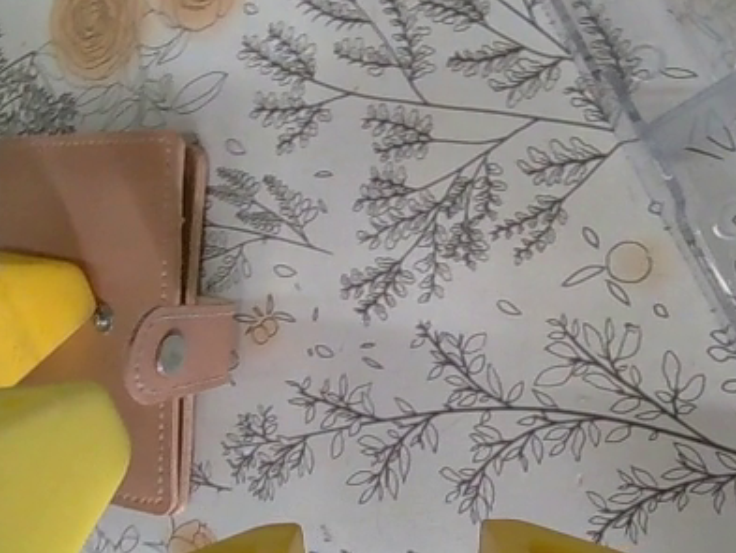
depth from camera for the card holder seen at (88, 231)
(in centimeters) Leave out the unit. Answer: 20.8
I want to know how far point (133, 14) is from the camera. (in centimeters) Leave out the unit. Answer: 21.6
How far apart, point to point, are point (407, 154) and the card holder seen at (88, 231)? (in centimeters) Leave out the unit. Answer: 9.6
How far are point (137, 447) and point (133, 14) from each other? (in centimeters) Leave out the unit. Answer: 12.5
Point (381, 53) and point (53, 27): which one is nearer to the camera? Answer: point (381, 53)
Estimate the distance between the camera and point (199, 259). (in centimeters) Leave out the unit. Answer: 20.4
